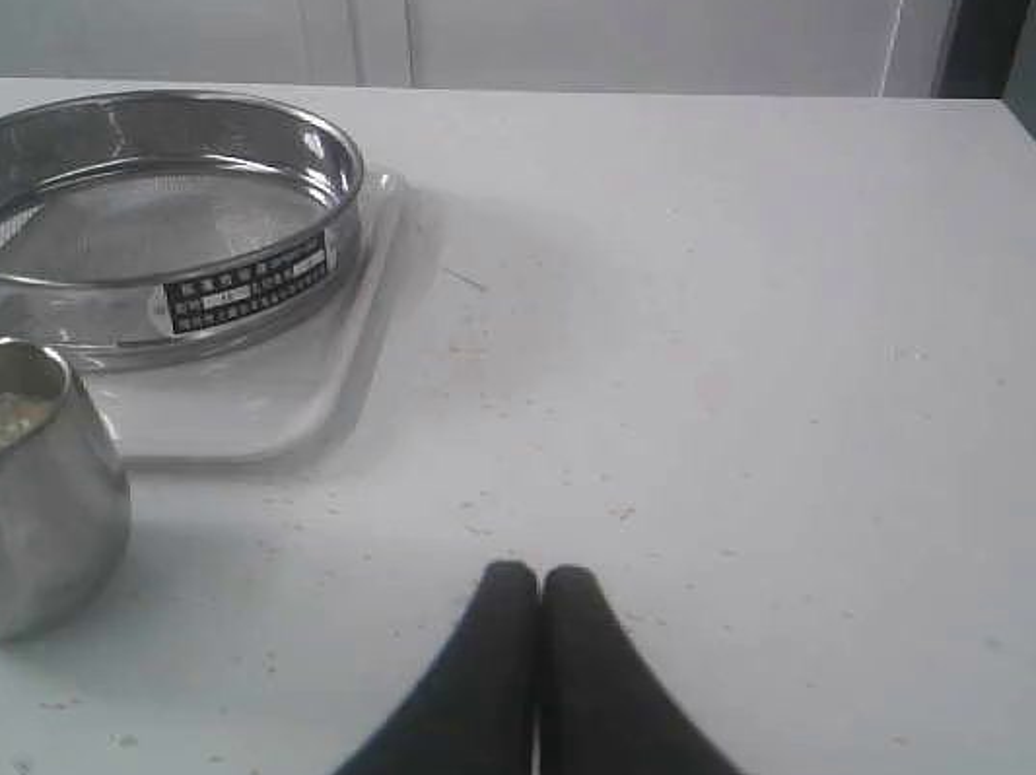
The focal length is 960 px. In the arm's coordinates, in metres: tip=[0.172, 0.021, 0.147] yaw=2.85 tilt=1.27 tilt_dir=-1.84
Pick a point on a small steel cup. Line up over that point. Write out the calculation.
Small steel cup: at (6, 490)
Going straight down, the gripper lands: below the image
Error right in the image: about -0.154 m
Error up in the image: about 0.125 m
Image right, in the arm's axes = (cos(yaw), sin(yaw)) = (cos(2.85), sin(2.85)) = (-0.958, 0.287)
Image up, in the arm's axes = (-sin(yaw), cos(yaw)) = (-0.287, -0.958)
Move = error right * image right + error up * image up = -0.154 * (-0.958, 0.287) + 0.125 * (-0.287, -0.958) = (0.112, -0.164) m
Target = tip + move = (0.172, 0.021) + (0.112, -0.164) = (0.284, -0.143) m
Length of the move = sqrt(0.112^2 + (-0.164)^2) = 0.199 m
Lined up before moving (within 0.02 m)? 0.199 >= 0.02, so no
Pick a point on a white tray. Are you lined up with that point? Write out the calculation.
White tray: at (292, 395)
Going straight down, the gripper lands: below the image
Error right in the image: about -0.112 m
Error up in the image: about 0.249 m
Image right, in the arm's axes = (cos(yaw), sin(yaw)) = (cos(2.85), sin(2.85)) = (-0.958, 0.287)
Image up, in the arm's axes = (-sin(yaw), cos(yaw)) = (-0.287, -0.958)
Move = error right * image right + error up * image up = -0.112 * (-0.958, 0.287) + 0.249 * (-0.287, -0.958) = (0.036, -0.271) m
Target = tip + move = (0.172, 0.021) + (0.036, -0.271) = (0.208, -0.250) m
Length of the move = sqrt(0.036^2 + (-0.271)^2) = 0.273 m
Lined up (within 0.02 m)? 0.273 >= 0.02, so no
